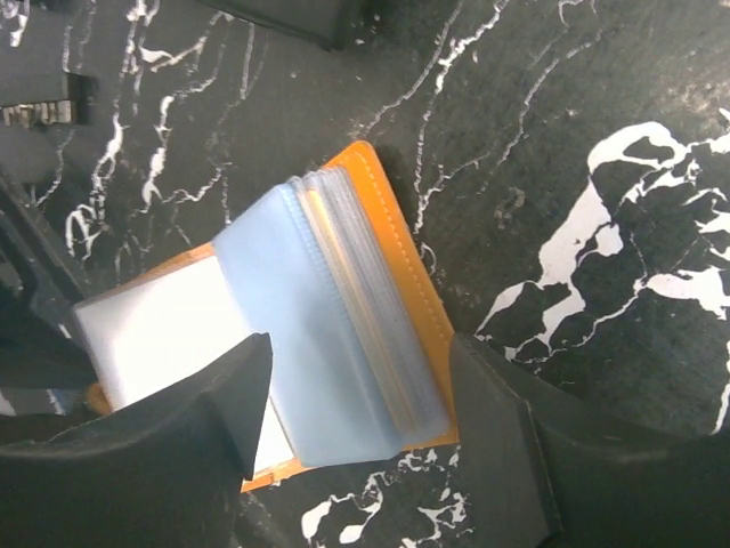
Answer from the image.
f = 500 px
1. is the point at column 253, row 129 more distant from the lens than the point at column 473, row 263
yes
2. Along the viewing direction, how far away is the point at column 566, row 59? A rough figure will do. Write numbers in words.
thirteen centimetres
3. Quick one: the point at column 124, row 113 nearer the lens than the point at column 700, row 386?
no
